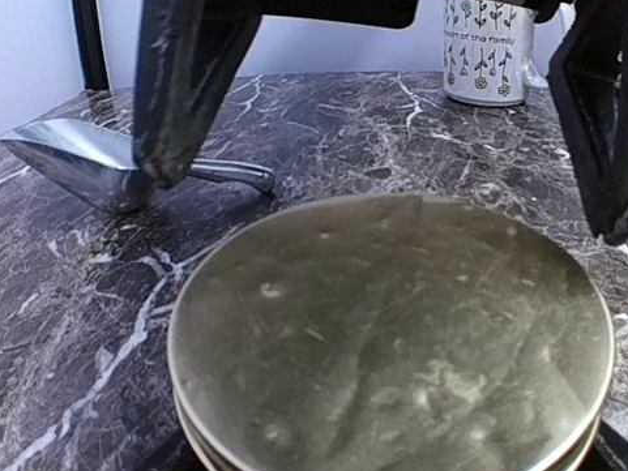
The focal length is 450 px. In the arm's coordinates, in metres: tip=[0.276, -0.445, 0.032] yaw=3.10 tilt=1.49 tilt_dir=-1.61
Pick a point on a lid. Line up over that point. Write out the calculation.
Lid: pixel (379, 350)
Spot straight below the gripper: (391, 436)
Offset right in the image ≈ -0.002 m
Offset up in the image ≈ -0.006 m (measured parallel to the ground, though from here the point appears above the landing spot)
Image right, in the arm's axes = (cos(yaw), sin(yaw)) = (cos(3.10), sin(3.10)) = (-0.999, 0.042)
Image up, in the arm's axes = (-sin(yaw), cos(yaw)) = (-0.042, -0.999)
Move = offset right · image right + offset up · image up = -0.002 · (-0.999, 0.042) + (-0.006) · (-0.042, -0.999) = (0.002, 0.006) m
Goal = tip + move = (0.276, -0.445) + (0.002, 0.006) = (0.278, -0.439) m
Length of the move = √(0.002² + 0.006²) = 0.006 m
Lined up already (within 0.02 m)? 0.006 < 0.02, so yes
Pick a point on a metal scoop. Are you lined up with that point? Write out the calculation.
Metal scoop: pixel (85, 157)
Spot straight below the gripper: (391, 436)
Offset right in the image ≈ -0.158 m
Offset up in the image ≈ 0.132 m
Image right, in the arm's axes = (cos(yaw), sin(yaw)) = (cos(3.10), sin(3.10)) = (-0.999, 0.042)
Image up, in the arm's axes = (-sin(yaw), cos(yaw)) = (-0.042, -0.999)
Move = offset right · image right + offset up · image up = -0.158 · (-0.999, 0.042) + 0.132 · (-0.042, -0.999) = (0.152, -0.139) m
Goal = tip + move = (0.276, -0.445) + (0.152, -0.139) = (0.428, -0.584) m
Length of the move = √(0.152² + (-0.139)²) = 0.206 m
Lined up (within 0.02 m)? 0.206 ≥ 0.02, so no
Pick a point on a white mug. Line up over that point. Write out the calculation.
White mug: pixel (488, 34)
Spot straight below the gripper: (391, 436)
Offset right in the image ≈ 0.092 m
Offset up in the image ≈ 0.326 m
Image right, in the arm's axes = (cos(yaw), sin(yaw)) = (cos(3.10), sin(3.10)) = (-0.999, 0.042)
Image up, in the arm's axes = (-sin(yaw), cos(yaw)) = (-0.042, -0.999)
Move = offset right · image right + offset up · image up = 0.092 · (-0.999, 0.042) + 0.326 · (-0.042, -0.999) = (-0.106, -0.322) m
Goal = tip + move = (0.276, -0.445) + (-0.106, -0.322) = (0.170, -0.767) m
Length of the move = √((-0.106)² + (-0.322)²) = 0.339 m
Lined up already (within 0.02 m)? 0.339 ≥ 0.02, so no
